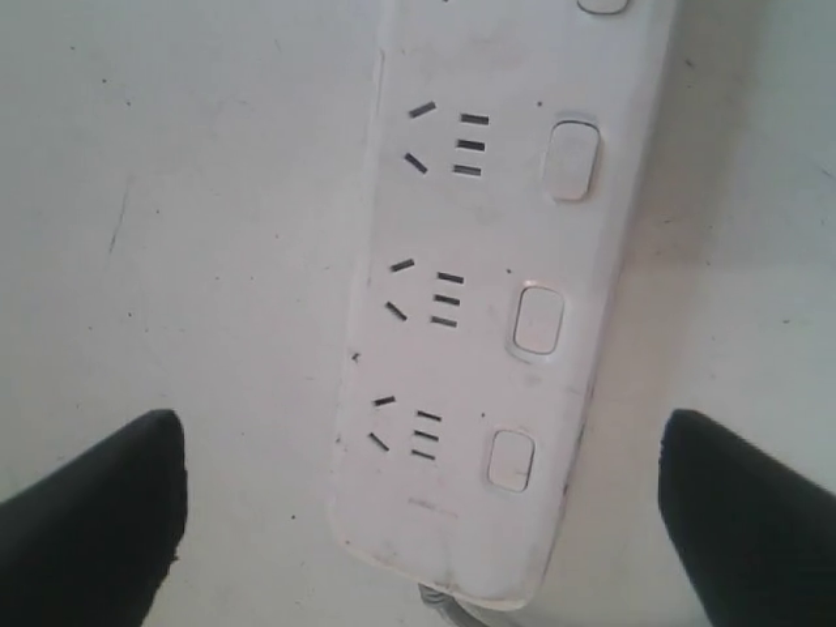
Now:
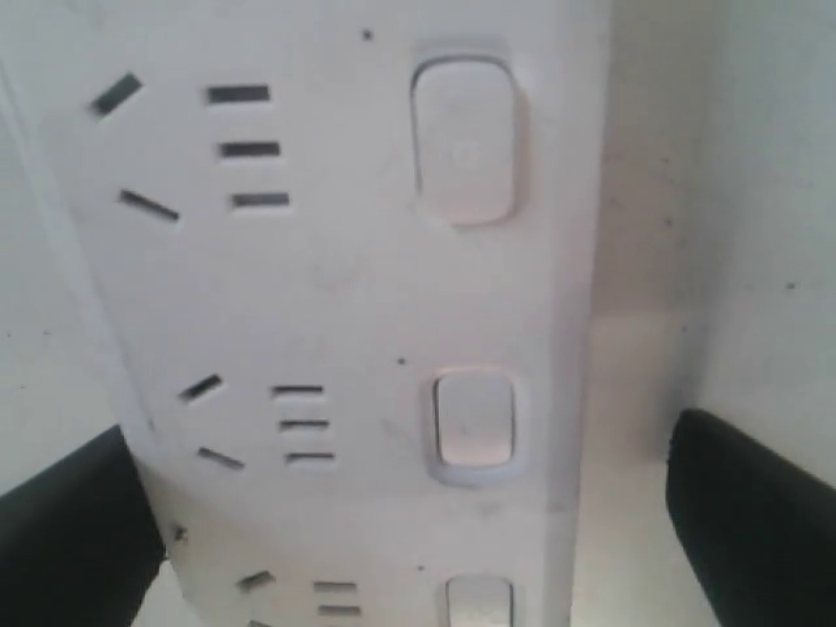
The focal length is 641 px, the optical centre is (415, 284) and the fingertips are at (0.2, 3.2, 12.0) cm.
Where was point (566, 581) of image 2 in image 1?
[567, 448]
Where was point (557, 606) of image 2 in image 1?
[558, 466]
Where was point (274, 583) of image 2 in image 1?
[394, 403]
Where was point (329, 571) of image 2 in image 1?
[429, 405]
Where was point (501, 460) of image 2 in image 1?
[547, 350]
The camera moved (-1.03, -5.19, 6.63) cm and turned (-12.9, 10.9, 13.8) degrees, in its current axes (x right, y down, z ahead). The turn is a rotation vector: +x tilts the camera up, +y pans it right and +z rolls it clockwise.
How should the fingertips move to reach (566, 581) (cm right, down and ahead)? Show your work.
Same point in image 1: (567, 448)
Lens distortion: small
With the camera's turn undone = (567, 448) rotated by (12.9, -10.9, -13.8) degrees = (456, 274)
Parallax in y = 274 - 581 = -307 px
Pixels from centre = 274 - 284 = -10 px
Depth = (focal length * move down - pixels from centre * move ahead) / parallax = (641 * (-5.19) - (-10) * 6.63) / (-307) = (-3326.79 - (-66.3)) / (-307) = -3260.49 / (-307) = 10.6 cm
Right of the camera = (x - centre x) * depth / focal length = (566 - 415) * 10.6 / 641 = 2.5 cm
Down from the camera = (y - centre y) * depth / focal length = (581 - 284) * 10.6 / 641 = 4.9 cm
Offset = (right, down, depth) - fingertips = (2.5, 4.9, 10.6) - (0.2, 3.2, 12.0) = (2.3, 1.7, -1.4) cm
Would closing now pinch that exact spot? maybe
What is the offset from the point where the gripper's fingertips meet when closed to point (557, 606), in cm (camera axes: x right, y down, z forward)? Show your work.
Same point in image 1: (558, 466)
Lens distortion: small
With the camera's turn undone = (558, 466) rotated by (12.9, -10.9, -13.8) degrees = (452, 293)
Parallax in y = 293 - 606 = -313 px
Pixels from centre = 293 - 284 = 9 px
Depth = (focal length * move down - pixels from centre * move ahead) / parallax = (641 * (-5.19) - 9 * 6.63) / (-313) = (-3326.79 - 59.67) / (-313) = -3386.46 / (-313) = 10.8 cm
Right of the camera = (x - centre x) * depth / focal length = (557 - 415) * 10.8 / 641 = 2.4 cm
Down from the camera = (y - centre y) * depth / focal length = (606 - 284) * 10.8 / 641 = 5.4 cm
Offset = (right, down, depth) - fingertips = (2.4, 5.4, 10.8) - (0.2, 3.2, 12.0) = (2.2, 2.2, -1.2) cm
Would closing now pinch that exact spot? maybe
